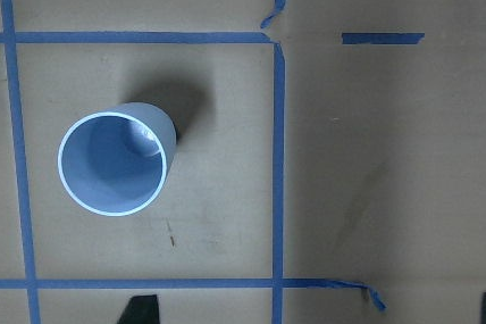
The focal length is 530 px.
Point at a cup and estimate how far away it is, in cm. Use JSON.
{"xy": [116, 154], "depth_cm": 46.5}
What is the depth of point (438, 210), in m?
0.502
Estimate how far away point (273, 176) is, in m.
0.493
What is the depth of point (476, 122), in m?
0.486
